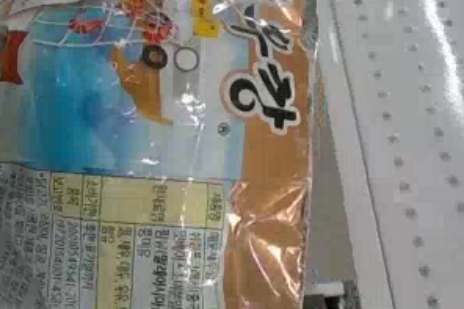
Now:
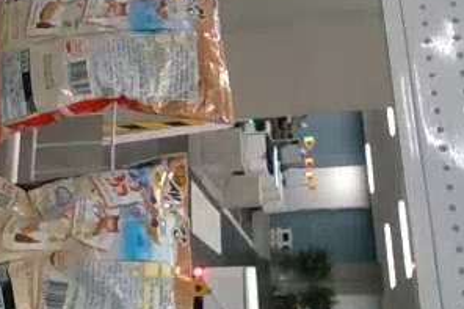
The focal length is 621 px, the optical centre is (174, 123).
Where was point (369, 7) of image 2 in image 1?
hidden
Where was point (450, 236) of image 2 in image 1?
out of view
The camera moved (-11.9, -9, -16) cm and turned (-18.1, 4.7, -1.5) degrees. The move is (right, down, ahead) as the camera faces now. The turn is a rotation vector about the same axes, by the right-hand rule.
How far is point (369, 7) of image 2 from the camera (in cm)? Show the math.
In image 1: hidden, so can't triangulate
Depth ~ 160.6 cm
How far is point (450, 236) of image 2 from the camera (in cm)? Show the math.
In image 1: out of view, so can't triangulate
Depth ~ 47.2 cm
